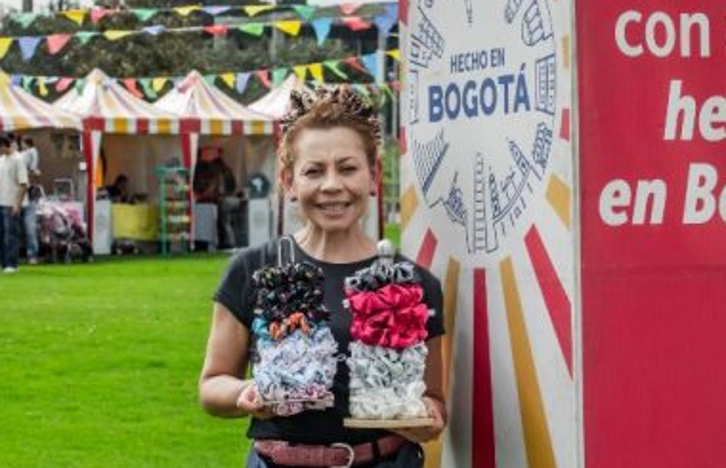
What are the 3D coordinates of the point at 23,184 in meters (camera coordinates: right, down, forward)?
(-4.49, -0.66, 24.98)

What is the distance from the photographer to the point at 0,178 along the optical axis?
24.8m

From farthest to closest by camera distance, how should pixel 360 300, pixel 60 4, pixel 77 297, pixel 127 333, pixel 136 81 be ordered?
pixel 60 4 > pixel 136 81 > pixel 77 297 > pixel 127 333 > pixel 360 300

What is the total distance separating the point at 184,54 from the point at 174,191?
22.3m

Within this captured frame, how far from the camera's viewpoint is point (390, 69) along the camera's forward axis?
39.2 metres

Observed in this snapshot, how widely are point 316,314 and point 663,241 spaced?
73 centimetres

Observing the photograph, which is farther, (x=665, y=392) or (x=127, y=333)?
(x=127, y=333)

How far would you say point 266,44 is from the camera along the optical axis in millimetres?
70061

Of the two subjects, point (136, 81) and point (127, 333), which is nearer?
point (127, 333)

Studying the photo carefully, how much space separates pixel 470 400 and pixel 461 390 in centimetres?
6

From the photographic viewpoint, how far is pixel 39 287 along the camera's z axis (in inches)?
888

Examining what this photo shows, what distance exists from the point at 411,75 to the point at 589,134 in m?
0.90

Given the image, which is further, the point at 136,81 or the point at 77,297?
the point at 136,81

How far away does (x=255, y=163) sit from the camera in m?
35.2

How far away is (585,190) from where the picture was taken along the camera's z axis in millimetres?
3825

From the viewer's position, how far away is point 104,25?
50.6 m

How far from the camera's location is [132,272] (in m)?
26.4

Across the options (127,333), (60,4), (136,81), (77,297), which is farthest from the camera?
(60,4)

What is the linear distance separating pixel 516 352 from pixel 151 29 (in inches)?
1223

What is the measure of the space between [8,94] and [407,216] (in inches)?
1115

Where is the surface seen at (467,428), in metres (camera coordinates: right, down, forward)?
(0.24, 0.45, 4.37)

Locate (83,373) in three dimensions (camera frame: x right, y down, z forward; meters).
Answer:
(-2.08, 1.04, 13.99)

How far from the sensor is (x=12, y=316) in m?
18.4
